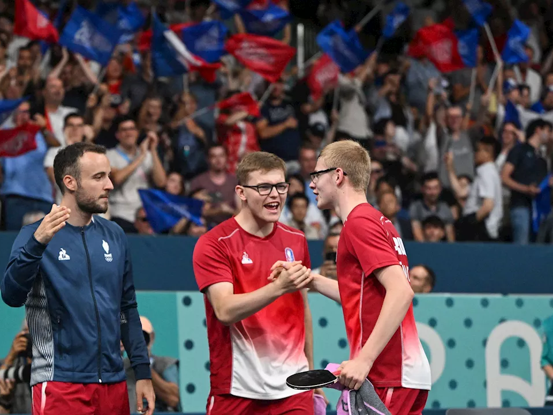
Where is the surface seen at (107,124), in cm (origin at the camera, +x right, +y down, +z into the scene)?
(-211, -103, 1111)

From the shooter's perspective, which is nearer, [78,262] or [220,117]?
[78,262]

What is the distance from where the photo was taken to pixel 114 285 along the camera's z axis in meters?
5.19

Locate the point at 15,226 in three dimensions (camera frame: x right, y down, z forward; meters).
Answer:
(-2.95, 0.21, 10.04)

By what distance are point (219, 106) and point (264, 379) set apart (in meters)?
7.29

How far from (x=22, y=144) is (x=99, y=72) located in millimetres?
2245

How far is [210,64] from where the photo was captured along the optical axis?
39.7 feet

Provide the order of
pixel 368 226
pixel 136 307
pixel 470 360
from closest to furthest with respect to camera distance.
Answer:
1. pixel 368 226
2. pixel 136 307
3. pixel 470 360

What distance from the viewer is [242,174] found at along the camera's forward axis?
5.45m

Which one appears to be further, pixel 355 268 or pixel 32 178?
pixel 32 178

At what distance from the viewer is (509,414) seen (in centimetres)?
653

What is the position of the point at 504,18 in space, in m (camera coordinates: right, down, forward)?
(4.19, -3.47, 16.40)

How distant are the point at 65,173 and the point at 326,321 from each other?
4.01 metres

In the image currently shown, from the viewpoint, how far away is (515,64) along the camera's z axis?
613 inches

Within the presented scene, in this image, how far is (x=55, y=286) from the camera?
16.3 feet

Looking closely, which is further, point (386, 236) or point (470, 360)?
point (470, 360)

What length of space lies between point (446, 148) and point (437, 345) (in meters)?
4.97

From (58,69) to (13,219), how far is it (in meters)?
2.33

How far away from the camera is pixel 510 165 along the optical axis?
13.0 meters

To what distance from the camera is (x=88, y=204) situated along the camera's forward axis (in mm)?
5146

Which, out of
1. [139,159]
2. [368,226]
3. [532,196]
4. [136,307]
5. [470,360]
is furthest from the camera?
[532,196]

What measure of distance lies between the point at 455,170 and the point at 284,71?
3.70 metres

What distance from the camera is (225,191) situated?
1119 centimetres
